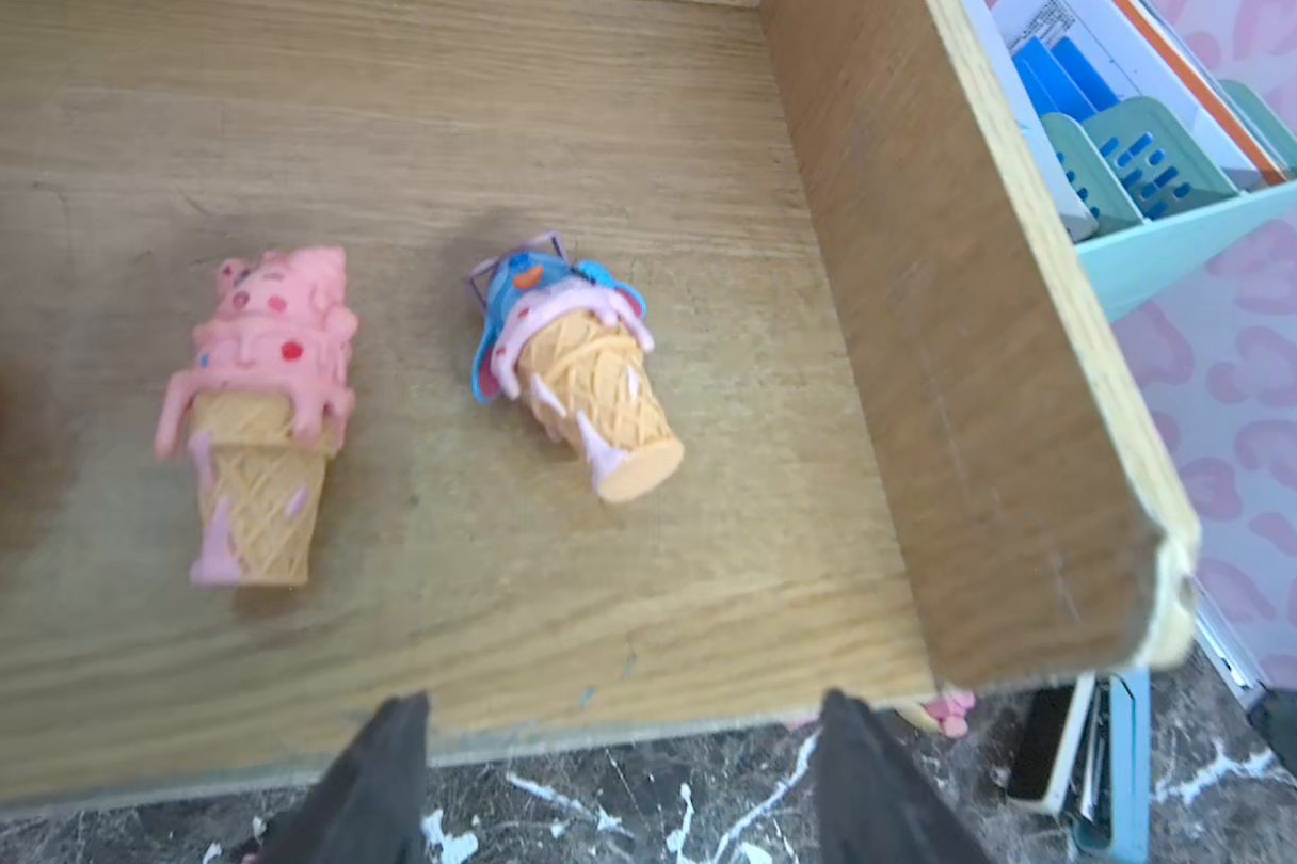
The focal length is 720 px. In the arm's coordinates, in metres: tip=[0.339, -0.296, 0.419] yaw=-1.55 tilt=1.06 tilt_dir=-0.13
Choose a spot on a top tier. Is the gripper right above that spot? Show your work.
Top tier: at (400, 114)
Spot straight below the gripper: (533, 773)
Gap right in the picture ~ -0.057 m
Gap up in the picture ~ 0.179 m
Picture right, in the arm's axes = (cos(yaw), sin(yaw)) = (cos(-1.55), sin(-1.55)) = (0.021, -1.000)
Picture up, in the arm's axes = (-sin(yaw), cos(yaw)) = (1.000, 0.021)
Move = gap right * picture right + gap up * picture up = -0.057 * (0.021, -1.000) + 0.179 * (1.000, 0.021) = (0.178, 0.061) m
Goal = tip + move = (0.339, -0.296) + (0.178, 0.061) = (0.517, -0.235) m
Length of the move = sqrt(0.178**2 + 0.061**2) = 0.188 m
Lined up (within 0.02 m)? 0.188 >= 0.02, so no
